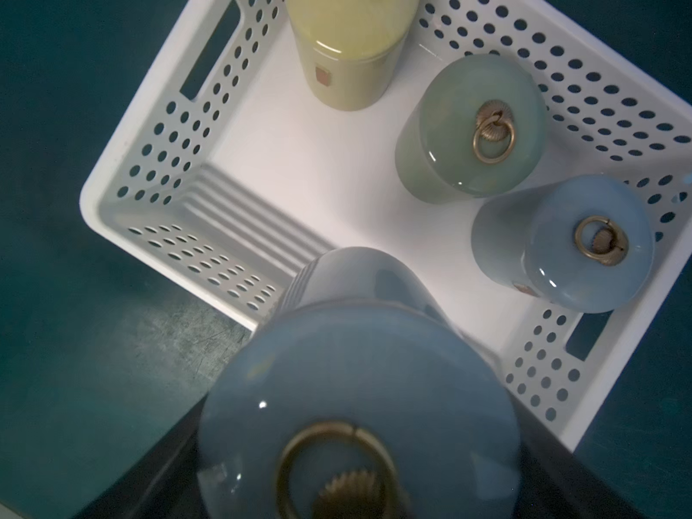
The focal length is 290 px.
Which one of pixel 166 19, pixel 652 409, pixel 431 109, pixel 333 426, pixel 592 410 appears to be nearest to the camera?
pixel 333 426

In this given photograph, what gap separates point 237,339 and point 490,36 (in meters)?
0.31

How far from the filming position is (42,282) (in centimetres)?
25.2

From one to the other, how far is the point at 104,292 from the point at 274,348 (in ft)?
0.90

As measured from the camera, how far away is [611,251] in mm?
170

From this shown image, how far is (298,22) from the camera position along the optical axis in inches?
6.28

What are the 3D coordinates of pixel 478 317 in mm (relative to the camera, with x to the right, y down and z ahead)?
(122, 49, 271)

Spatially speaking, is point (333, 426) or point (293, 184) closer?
point (333, 426)

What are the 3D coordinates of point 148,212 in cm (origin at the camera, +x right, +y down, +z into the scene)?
(-14.2, -3.2, 20.8)

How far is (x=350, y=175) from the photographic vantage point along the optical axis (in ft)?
0.83

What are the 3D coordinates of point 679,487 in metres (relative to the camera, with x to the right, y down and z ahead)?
(0.325, 0.208, 0.295)

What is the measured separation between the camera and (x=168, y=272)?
17.3cm

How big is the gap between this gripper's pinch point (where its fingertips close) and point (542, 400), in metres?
0.20

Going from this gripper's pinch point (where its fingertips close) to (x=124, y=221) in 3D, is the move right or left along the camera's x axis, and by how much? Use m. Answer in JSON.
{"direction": "left", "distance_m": 0.145}

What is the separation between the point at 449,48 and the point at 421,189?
116 millimetres

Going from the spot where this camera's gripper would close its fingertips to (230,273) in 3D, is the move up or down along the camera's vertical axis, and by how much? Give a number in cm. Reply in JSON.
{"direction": "up", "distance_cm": 3.8}

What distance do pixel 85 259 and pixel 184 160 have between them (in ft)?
0.44

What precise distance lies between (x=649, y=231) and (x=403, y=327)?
0.682ft

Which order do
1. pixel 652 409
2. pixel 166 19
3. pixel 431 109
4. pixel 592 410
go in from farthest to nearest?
pixel 652 409
pixel 166 19
pixel 592 410
pixel 431 109

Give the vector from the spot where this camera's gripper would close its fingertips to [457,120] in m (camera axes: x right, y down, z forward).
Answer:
(0.061, -0.123, 0.071)

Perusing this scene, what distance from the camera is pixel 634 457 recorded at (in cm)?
29.0

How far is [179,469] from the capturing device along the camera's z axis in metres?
0.07

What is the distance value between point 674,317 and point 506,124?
0.924ft

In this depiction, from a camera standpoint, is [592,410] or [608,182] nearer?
[608,182]

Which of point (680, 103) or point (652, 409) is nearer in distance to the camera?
point (680, 103)

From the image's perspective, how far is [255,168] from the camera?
249mm

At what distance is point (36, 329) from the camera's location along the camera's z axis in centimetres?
25.5
